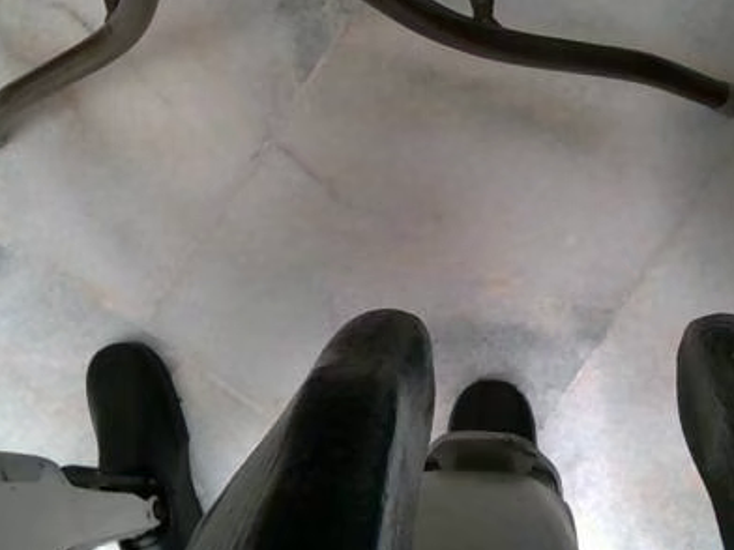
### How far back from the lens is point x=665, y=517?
approximately 58.5 cm

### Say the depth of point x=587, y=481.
approximately 59.8 cm

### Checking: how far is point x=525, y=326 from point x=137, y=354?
approximately 32.6 cm

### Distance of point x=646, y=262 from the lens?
approximately 60.0 cm

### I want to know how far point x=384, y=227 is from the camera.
approximately 63.4 cm

